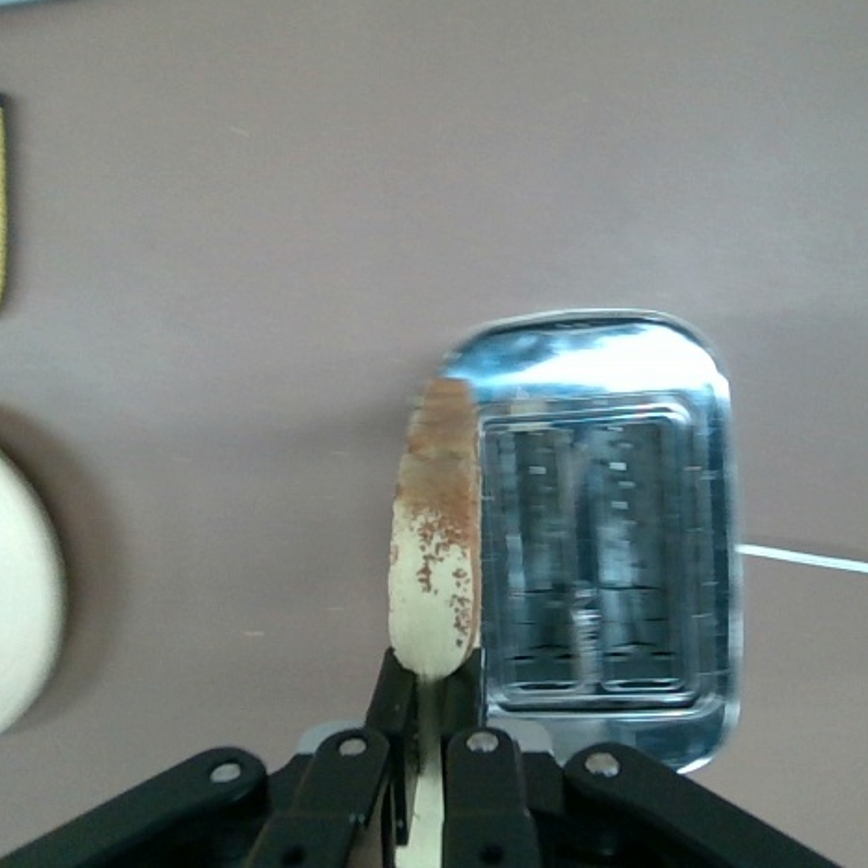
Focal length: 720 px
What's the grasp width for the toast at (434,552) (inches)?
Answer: Approximately 0.7 inches
